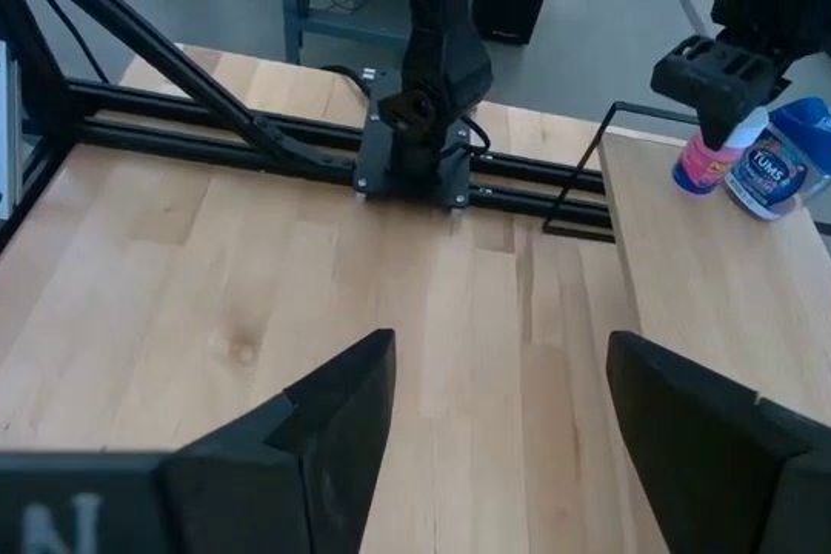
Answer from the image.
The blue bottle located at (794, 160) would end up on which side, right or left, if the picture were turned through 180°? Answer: left
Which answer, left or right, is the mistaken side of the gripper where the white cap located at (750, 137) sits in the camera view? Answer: left
